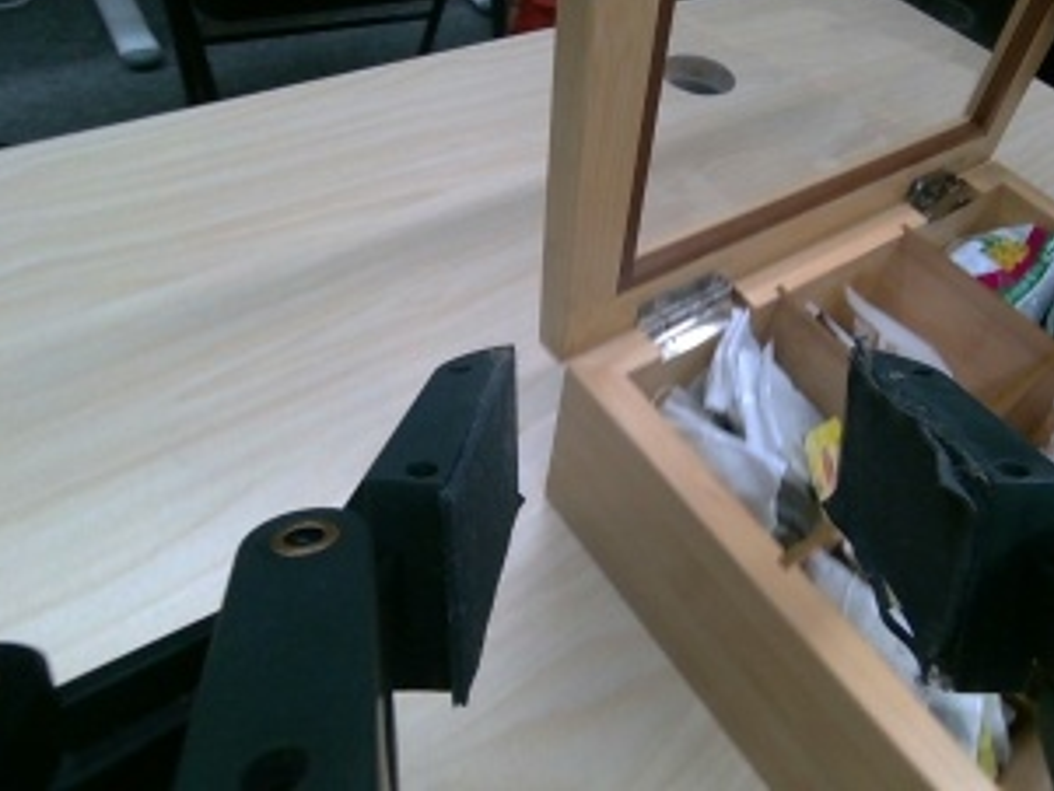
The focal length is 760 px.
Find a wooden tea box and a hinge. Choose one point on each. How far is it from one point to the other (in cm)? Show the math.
Wooden tea box: at (782, 127), depth ≈ 25.1 cm
Hinge: at (684, 316), depth ≈ 23.6 cm
Offset across the image ≈ 7.2 cm
Depth offset = 25.1 - 23.6 = 1.5 cm
Straight-line distance = sqrt(offset across the image^2 + depth offset^2) = sqrt(7.2^2 + 1.5^2) = 7.4 cm
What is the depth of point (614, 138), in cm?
17.6
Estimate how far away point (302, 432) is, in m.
0.274
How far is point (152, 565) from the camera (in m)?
0.235
